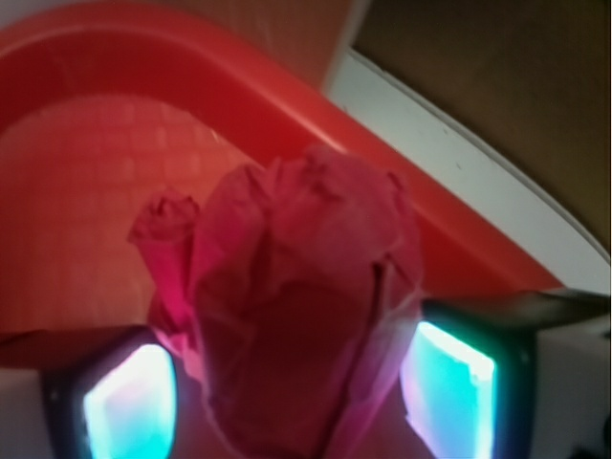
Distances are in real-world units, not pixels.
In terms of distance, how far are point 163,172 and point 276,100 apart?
34 mm

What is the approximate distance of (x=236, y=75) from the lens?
7.2 cm

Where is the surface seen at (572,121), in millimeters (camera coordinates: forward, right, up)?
(84, 82, 33)

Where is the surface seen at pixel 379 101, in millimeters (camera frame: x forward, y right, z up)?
(105, 30, 44)

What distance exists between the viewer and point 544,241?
10.4cm

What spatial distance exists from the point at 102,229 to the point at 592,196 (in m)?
0.146

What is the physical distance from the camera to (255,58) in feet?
0.240

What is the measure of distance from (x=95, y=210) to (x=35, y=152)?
2.2 cm

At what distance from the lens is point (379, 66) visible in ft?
0.352

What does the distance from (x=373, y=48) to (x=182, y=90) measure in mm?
66

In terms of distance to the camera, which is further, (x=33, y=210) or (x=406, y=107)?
(x=406, y=107)

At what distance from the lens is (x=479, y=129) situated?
0.103 m

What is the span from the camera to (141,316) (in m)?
0.072

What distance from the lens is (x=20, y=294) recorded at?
0.068 meters

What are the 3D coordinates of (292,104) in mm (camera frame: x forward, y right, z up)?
(71, 0, 29)

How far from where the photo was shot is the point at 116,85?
3.14 inches

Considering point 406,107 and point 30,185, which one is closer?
point 30,185

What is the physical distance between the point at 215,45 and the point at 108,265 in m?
0.058

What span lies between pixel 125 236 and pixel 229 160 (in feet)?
0.106

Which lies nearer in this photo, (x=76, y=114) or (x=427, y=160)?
(x=76, y=114)

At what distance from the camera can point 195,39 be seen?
0.072 meters
